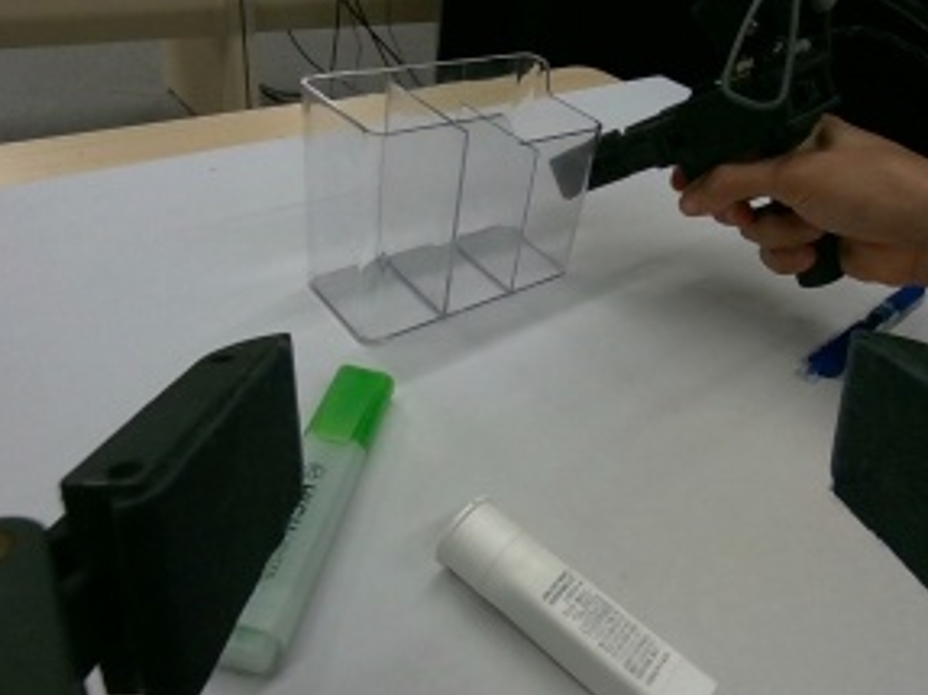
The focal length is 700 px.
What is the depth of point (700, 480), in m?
0.280
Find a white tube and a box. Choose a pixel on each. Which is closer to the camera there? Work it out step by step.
White tube: at (603, 644), depth ≈ 19.6 cm
Box: at (451, 150), depth ≈ 27.6 cm
Compare the depths: 19.6 < 27.6
Answer: white tube
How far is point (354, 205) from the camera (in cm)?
26.5
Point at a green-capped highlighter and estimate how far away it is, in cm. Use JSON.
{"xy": [350, 412], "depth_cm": 26.2}
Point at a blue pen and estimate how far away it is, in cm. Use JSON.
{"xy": [826, 360], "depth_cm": 34.6}
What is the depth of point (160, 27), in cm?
154.1
